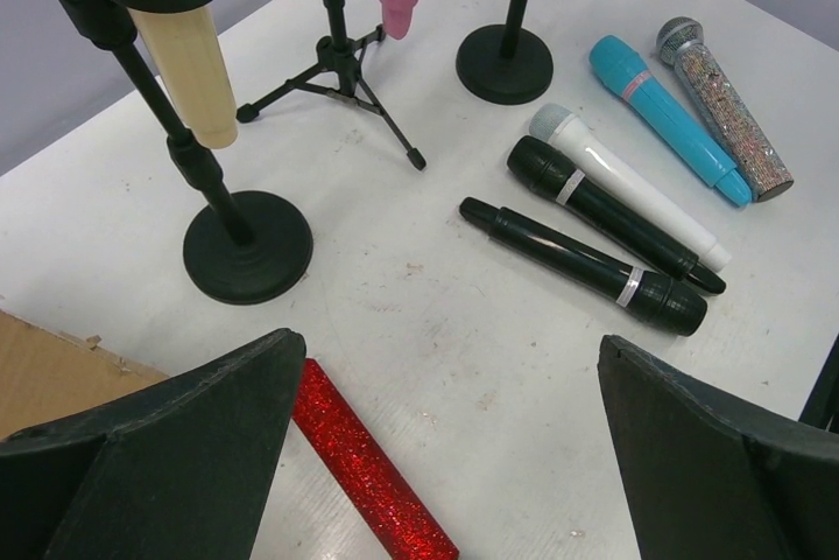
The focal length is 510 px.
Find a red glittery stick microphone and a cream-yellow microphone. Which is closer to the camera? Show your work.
Red glittery stick microphone: pixel (408, 531), depth ≈ 34.4 cm
Cream-yellow microphone: pixel (178, 34), depth ≈ 22.4 cm
Comparison: 22.4 < 34.4
Closer: cream-yellow microphone
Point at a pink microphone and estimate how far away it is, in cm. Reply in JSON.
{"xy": [397, 26], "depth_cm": 39.1}
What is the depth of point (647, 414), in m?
0.108
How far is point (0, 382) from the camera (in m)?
0.254
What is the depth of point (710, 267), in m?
0.478
